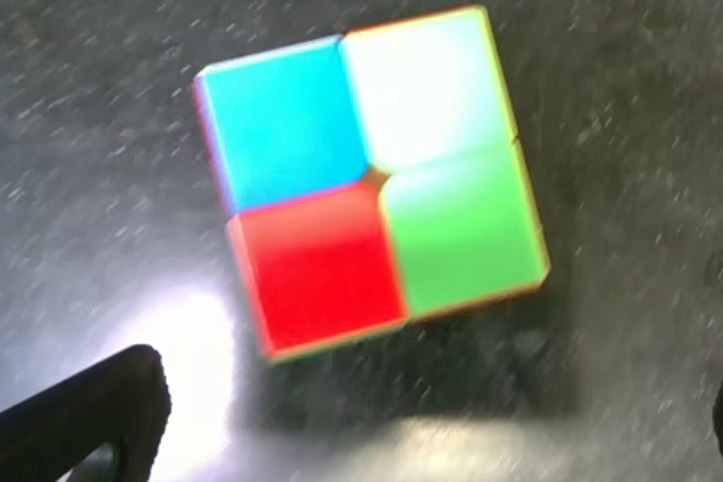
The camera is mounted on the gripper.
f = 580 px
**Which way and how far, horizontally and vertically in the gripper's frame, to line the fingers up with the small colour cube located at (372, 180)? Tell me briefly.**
It's 1.3 cm left and 2.7 cm up.

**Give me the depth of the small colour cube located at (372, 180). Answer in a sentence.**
The small colour cube located at (372, 180) has a depth from the camera of 10.0 cm.

